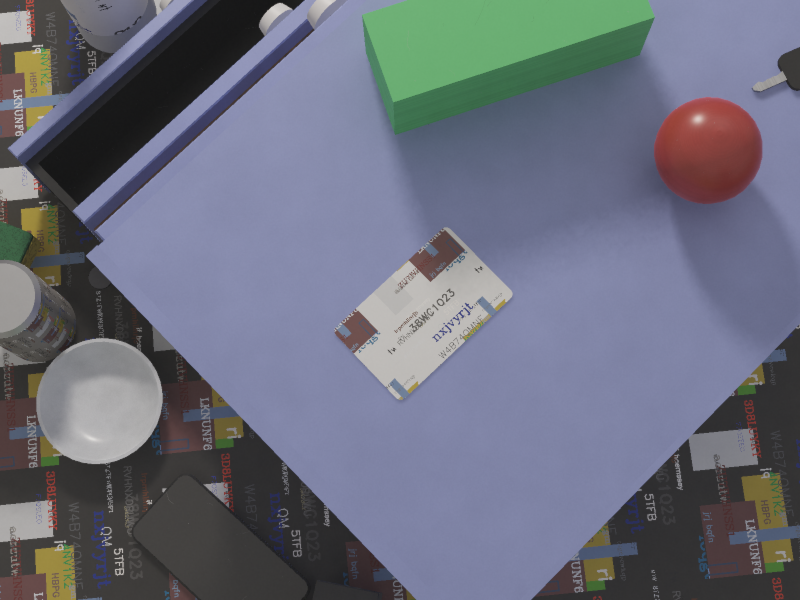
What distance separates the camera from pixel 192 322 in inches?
28.71

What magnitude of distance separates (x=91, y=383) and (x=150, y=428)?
75 millimetres

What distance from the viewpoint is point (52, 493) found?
1.177 metres

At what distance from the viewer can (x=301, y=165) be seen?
74.7cm

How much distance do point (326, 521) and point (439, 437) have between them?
47.7 cm

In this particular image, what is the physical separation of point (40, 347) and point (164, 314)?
0.457 metres

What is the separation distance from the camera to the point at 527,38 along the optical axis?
2.319 feet

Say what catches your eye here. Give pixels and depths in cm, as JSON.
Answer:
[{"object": "bowl", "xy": [99, 401], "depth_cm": 118.9}, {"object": "ball", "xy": [708, 150], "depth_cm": 68.8}]

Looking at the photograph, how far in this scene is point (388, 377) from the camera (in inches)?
28.35

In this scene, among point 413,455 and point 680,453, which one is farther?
point 680,453

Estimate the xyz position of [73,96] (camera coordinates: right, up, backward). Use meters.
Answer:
(-0.277, 0.173, -1.136)

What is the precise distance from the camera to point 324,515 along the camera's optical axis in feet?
3.835

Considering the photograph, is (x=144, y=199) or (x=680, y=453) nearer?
(x=144, y=199)

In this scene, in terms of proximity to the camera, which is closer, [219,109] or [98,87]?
[219,109]

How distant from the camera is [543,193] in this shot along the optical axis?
742 millimetres

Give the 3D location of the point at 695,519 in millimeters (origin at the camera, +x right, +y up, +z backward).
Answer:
(257, -191, -1163)

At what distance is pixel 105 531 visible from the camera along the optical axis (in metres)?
1.169

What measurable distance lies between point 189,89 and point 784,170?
65.8cm
